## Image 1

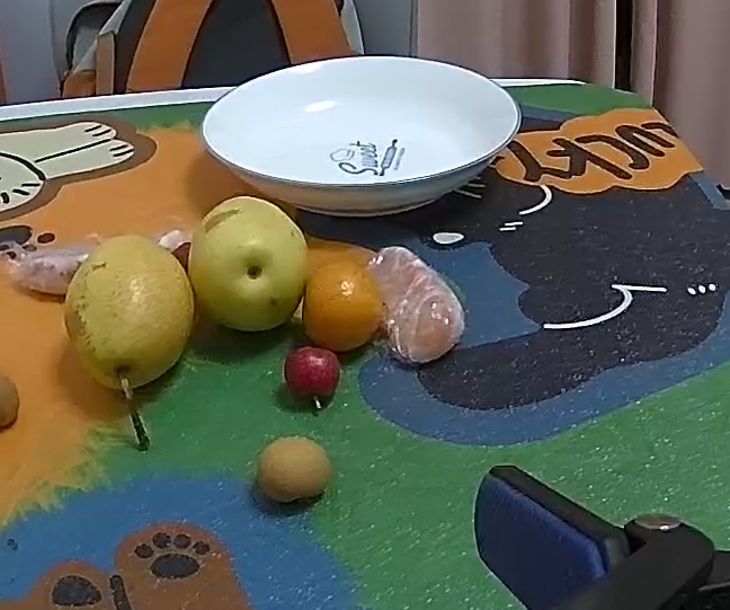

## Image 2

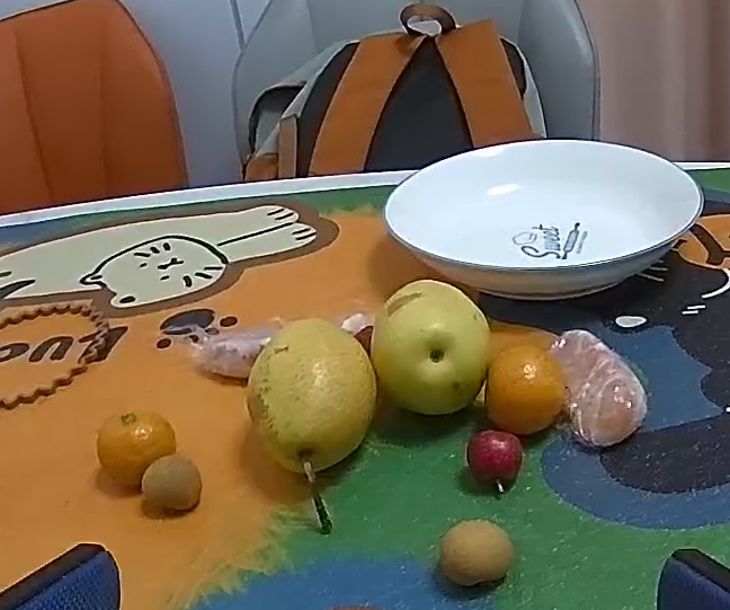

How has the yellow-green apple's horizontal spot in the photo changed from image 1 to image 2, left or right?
right
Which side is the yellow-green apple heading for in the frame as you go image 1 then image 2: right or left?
right
